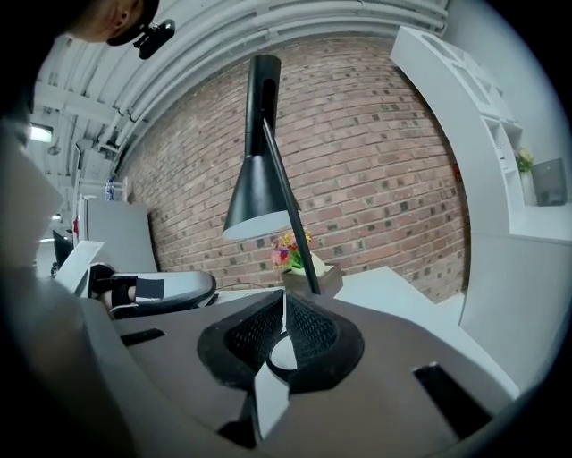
How far off is point x=250, y=304 from whoever took this picture? Give it in centimeters.

8 cm

Any idea how far point x=301, y=226 is from point x=214, y=275? Give it in centimeters.

78 cm

Of point x=173, y=213 and point x=399, y=309, which one is farther from the camera?

point x=173, y=213

In this image, which is closer: point x=211, y=125 or point x=301, y=226?

point x=301, y=226

Tell me how far into the scene point x=214, y=275 sits, measured from the camera. Give it in centimeters.

72 cm

Quick check: how far is point x=199, y=210 from point x=173, y=213? Give it in centimeters.

28 cm

